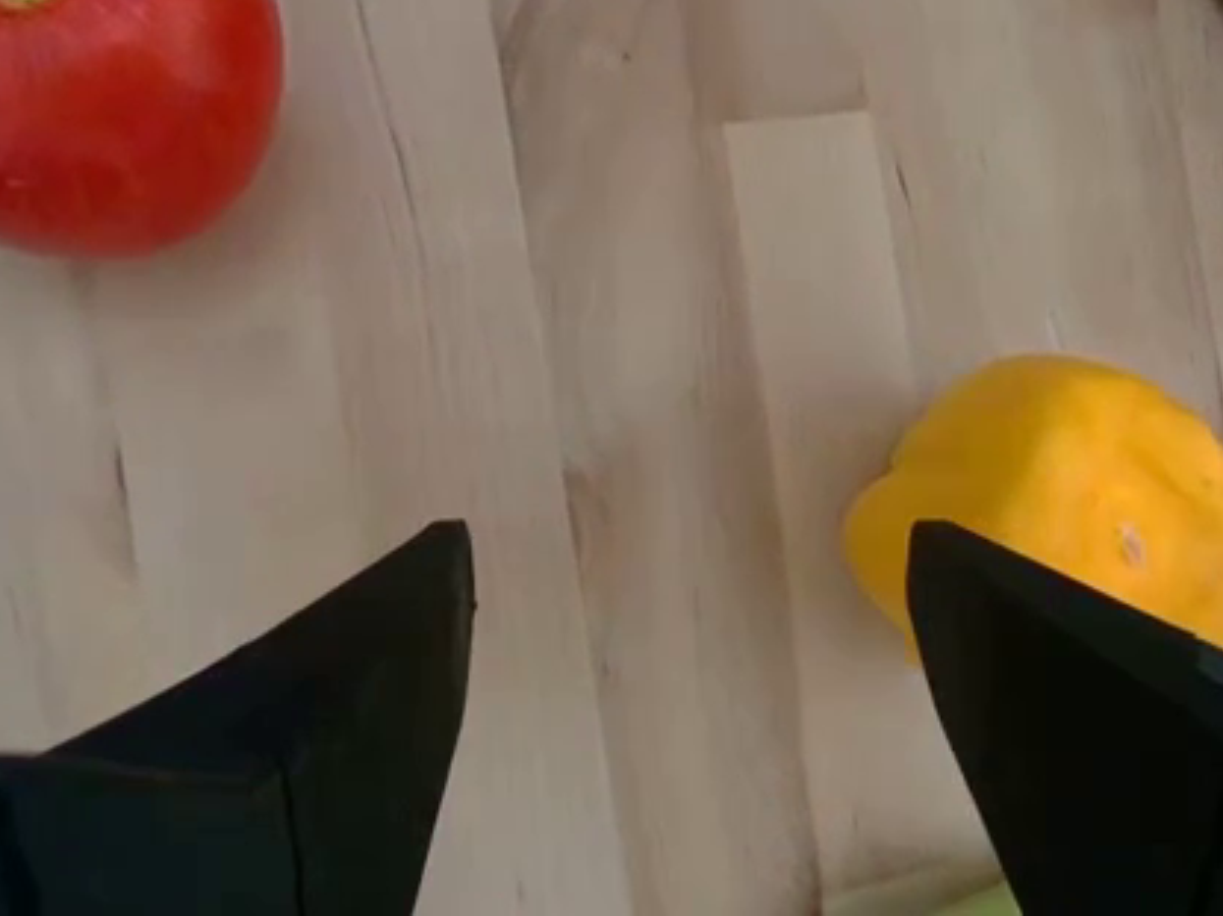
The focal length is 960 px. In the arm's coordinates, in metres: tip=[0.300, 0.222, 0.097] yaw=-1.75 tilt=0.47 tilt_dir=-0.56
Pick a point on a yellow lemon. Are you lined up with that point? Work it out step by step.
Yellow lemon: at (1094, 511)
Spot straight below the gripper: (575, 507)
Error right in the image ~ 0.084 m
Error up in the image ~ 0.002 m
Image right, in the arm's axes = (cos(yaw), sin(yaw)) = (cos(-1.75), sin(-1.75)) = (-0.178, -0.984)
Image up, in the arm's axes = (-sin(yaw), cos(yaw)) = (0.984, -0.178)
Move = error right * image right + error up * image up = 0.084 * (-0.178, -0.984) + 0.002 * (0.984, -0.178) = (-0.013, -0.083) m
Target = tip + move = (0.300, 0.222) + (-0.013, -0.083) = (0.287, 0.139) m
Length of the move = sqrt((-0.013)**2 + (-0.083)**2) = 0.084 m
Lined up (within 0.02 m)? 0.084 >= 0.02, so no
